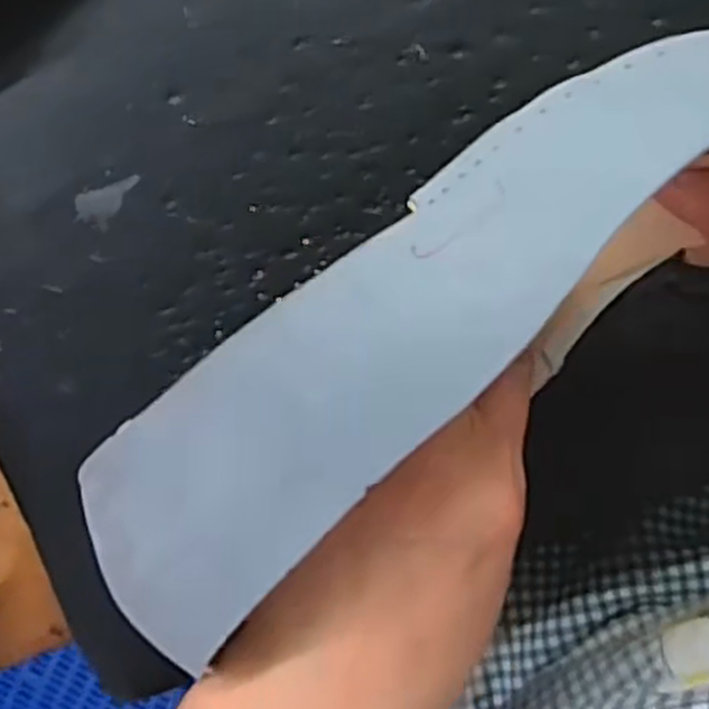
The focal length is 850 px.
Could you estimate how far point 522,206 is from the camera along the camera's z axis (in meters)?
0.215

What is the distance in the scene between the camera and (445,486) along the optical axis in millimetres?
244

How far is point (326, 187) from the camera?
0.287 meters

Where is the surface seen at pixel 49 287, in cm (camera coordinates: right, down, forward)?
(-11.0, -2.5, 30.4)

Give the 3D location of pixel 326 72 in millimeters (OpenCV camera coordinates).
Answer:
(-10, -96, 279)

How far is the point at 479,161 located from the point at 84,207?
0.492 ft

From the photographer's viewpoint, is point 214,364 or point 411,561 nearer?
point 214,364

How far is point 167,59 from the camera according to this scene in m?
0.285

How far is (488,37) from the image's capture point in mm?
272

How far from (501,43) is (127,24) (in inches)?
5.06

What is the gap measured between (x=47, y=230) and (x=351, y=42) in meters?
0.127

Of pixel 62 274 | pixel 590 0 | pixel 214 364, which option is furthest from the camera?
pixel 62 274

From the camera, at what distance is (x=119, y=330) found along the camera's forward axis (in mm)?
306

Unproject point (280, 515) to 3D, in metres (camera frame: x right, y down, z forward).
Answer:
(-0.018, 0.039, 0.214)

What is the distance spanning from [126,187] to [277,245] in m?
0.058

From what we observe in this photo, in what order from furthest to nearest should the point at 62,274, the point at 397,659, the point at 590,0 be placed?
the point at 62,274 → the point at 590,0 → the point at 397,659

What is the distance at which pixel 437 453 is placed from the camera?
0.248 metres

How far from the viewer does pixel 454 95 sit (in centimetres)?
27.7

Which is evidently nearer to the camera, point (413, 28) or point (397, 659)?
point (397, 659)

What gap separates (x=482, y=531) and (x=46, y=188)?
0.188m

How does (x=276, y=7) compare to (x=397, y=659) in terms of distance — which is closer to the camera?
(x=397, y=659)

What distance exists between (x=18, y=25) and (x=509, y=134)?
176 mm

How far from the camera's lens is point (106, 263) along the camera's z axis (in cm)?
30.2
